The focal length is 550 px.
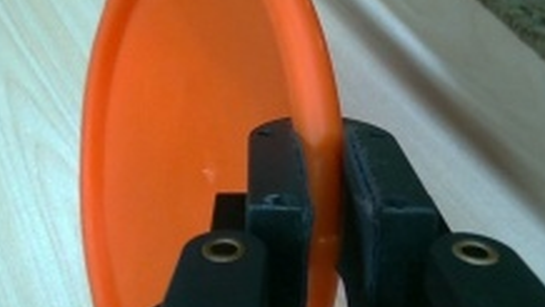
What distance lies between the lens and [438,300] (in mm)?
66

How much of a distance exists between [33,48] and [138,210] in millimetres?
113

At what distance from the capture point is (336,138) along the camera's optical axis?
94 mm

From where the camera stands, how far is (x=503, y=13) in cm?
19.9

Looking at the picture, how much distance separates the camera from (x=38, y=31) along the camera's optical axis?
0.259 meters

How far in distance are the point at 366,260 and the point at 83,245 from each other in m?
0.156

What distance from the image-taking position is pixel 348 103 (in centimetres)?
21.0

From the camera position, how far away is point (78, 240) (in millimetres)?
221

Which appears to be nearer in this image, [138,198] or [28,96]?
[138,198]

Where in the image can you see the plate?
(201, 133)

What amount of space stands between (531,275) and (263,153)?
0.043 metres

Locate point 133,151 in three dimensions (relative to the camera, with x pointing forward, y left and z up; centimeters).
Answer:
(20.6, 5.3, 0.1)

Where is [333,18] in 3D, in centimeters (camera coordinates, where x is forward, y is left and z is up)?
(22.3, -2.5, 5.6)

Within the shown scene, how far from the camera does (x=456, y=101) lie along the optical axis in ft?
0.658

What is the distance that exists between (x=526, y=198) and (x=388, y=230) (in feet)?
0.432

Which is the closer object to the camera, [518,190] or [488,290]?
[488,290]

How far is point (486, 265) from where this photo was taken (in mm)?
67

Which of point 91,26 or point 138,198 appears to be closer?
point 138,198
